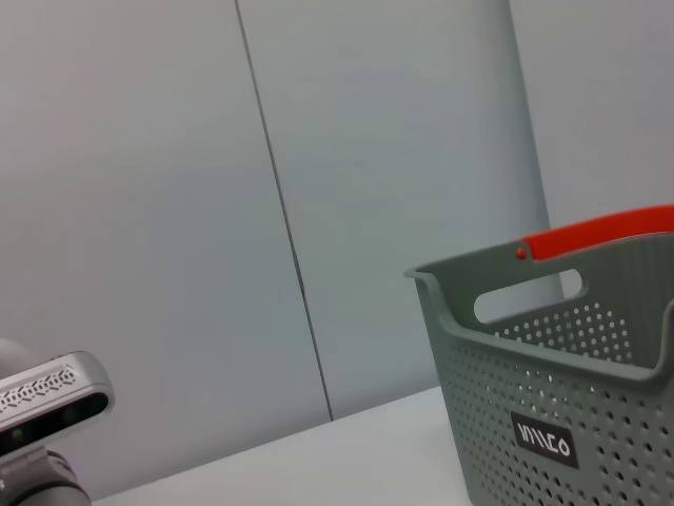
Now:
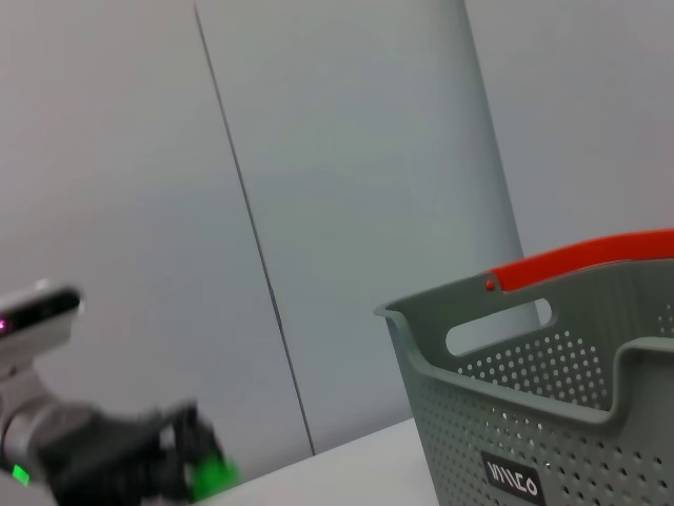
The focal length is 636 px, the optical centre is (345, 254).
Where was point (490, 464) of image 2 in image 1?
[520, 425]
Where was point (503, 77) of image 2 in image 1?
[539, 46]
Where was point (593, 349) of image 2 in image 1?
[622, 322]
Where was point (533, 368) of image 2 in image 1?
[560, 339]
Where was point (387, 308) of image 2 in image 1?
[417, 270]
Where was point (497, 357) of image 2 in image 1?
[525, 327]
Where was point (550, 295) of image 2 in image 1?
[581, 266]
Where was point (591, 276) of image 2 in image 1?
[624, 248]
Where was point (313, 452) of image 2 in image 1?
[331, 418]
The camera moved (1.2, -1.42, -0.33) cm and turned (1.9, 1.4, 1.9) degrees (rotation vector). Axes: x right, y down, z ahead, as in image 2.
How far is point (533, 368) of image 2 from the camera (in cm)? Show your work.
Match in image 1: (560, 339)
Lens distortion: small
Without the rotation = (560, 339) rotated by (-1.9, -1.4, -1.9) degrees = (547, 353)
Parallax in y = 353 − 368 = -15 px
Pixels from centre = 353 − 254 = 99 px
Depth = (focal length × move down − pixels from centre × move ahead) ÷ parallax = (636 × (-1.42) − 99 × (-0.33)) ÷ (-15) = (-903.12 − (-32.67)) ÷ (-15) = -870.45 ÷ (-15) = 58.0 cm
